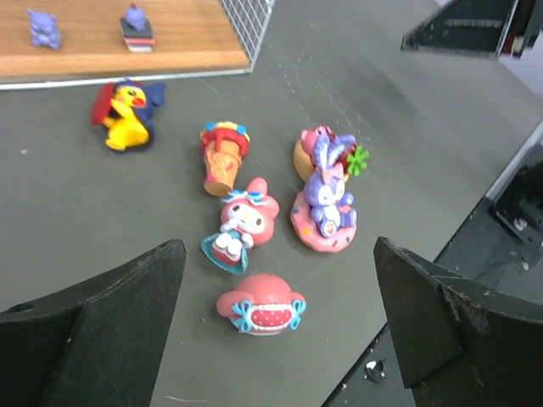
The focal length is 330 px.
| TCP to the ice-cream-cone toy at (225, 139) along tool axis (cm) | 13.2 |
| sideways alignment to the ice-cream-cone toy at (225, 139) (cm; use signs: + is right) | -4.3 |
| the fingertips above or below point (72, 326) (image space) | above |
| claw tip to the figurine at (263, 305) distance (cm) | 6.8 |
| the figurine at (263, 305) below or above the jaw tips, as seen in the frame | below |
